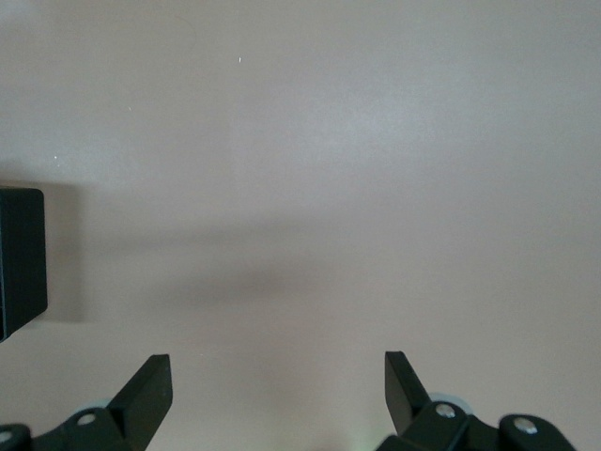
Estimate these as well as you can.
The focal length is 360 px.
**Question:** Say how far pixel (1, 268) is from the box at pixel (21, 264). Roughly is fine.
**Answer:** 42 millimetres

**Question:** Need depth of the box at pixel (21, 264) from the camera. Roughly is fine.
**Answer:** 574 millimetres

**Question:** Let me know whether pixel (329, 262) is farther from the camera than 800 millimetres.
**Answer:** no

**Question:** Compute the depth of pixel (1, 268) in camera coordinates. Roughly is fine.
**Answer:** 532 millimetres

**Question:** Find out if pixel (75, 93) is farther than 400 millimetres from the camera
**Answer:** yes

